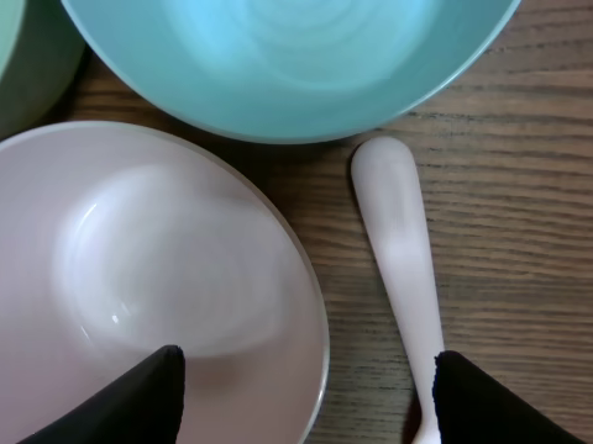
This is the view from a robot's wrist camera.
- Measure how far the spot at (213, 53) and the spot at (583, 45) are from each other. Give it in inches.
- 4.9 inches
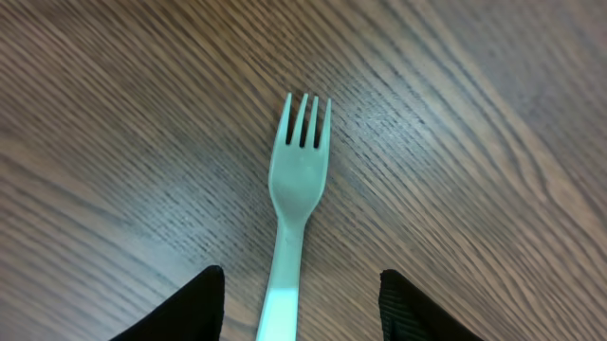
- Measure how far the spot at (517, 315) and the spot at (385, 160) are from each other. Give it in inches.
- 4.7 inches
